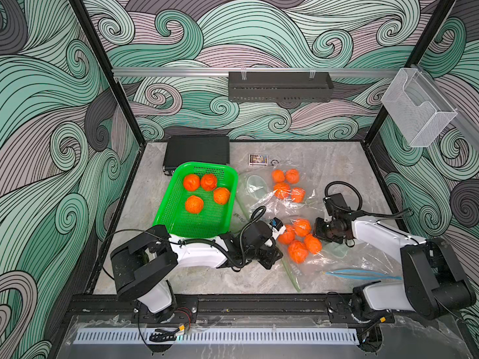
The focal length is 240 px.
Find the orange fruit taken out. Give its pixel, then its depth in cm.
(192, 181), 98.7 cm
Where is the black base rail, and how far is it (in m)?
(185, 307), 0.746 m
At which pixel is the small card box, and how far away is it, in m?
(255, 160), 1.135 m
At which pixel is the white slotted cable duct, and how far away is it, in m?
(309, 336), 0.710 m
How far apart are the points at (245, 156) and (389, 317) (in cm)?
80.1
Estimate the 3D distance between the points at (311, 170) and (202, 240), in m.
0.712
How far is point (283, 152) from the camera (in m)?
1.197
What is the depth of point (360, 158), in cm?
117.3
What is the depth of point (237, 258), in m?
0.629
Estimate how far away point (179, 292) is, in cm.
78.9
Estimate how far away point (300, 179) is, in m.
1.056
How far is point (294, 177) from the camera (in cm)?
103.0
